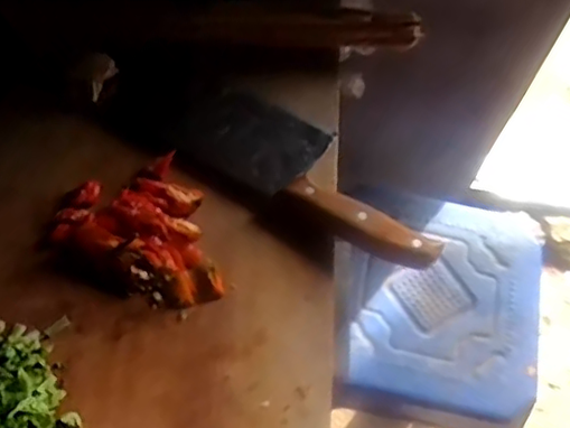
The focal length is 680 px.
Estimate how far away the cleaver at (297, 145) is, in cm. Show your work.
Endpoints: (189, 105), (443, 246)
Real size ≈ 22.5 cm
Size in pixels = √((443 − 189)² + (246 − 105)²) = 291 px
Depth = focal length × real size ÷ size in pixels = 680 × 22.5 ÷ 291 = 52.6 cm
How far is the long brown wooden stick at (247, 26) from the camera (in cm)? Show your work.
Endpoints: (118, 16), (422, 32)
Real size ≈ 26.4 cm
Size in pixels = √((422 − 118)² + (32 − 16)²) = 304 px
Depth = focal length × real size ÷ size in pixels = 680 × 26.4 ÷ 304 = 59.1 cm
